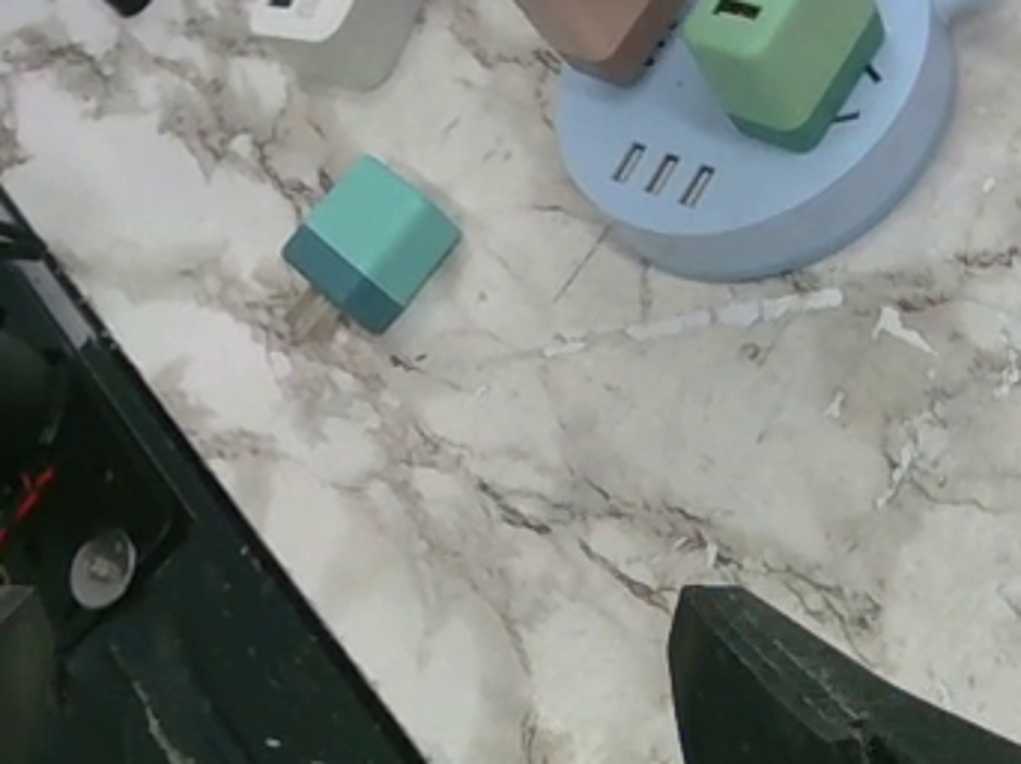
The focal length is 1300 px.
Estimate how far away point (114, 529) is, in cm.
46.4
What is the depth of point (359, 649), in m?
0.397
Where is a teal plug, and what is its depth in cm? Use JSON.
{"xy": [371, 243], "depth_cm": 41.4}
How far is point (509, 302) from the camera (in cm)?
41.1
